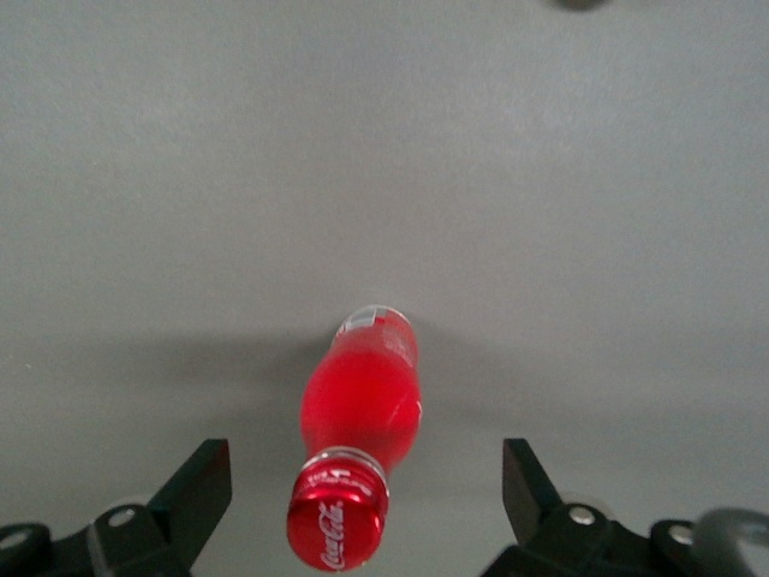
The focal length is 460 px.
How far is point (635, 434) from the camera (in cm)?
31.2
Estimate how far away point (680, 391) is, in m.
0.308
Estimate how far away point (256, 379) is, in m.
0.308
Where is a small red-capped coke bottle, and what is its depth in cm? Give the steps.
Position in the image: (362, 403)
Edge pixels: (300, 420), (404, 455)
Span in the image = sqrt((404 - 300)^2 + (455 - 420)^2) = 110 px
Actual span ≈ 4.2 cm
Depth = focal length * actual span / span in the image = 460 * 4.2 / 110 = 17.6 cm
